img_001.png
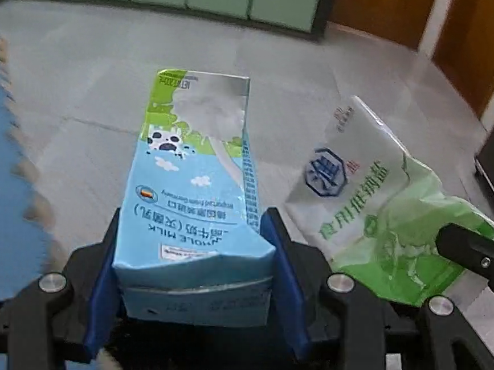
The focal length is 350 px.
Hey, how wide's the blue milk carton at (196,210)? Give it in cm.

4.6cm

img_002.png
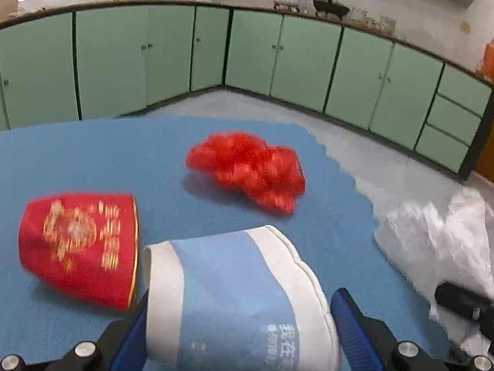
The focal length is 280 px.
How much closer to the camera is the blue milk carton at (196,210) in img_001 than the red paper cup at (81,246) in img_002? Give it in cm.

3.6cm

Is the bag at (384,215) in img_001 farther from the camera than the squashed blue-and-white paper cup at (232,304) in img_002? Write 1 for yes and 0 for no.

1

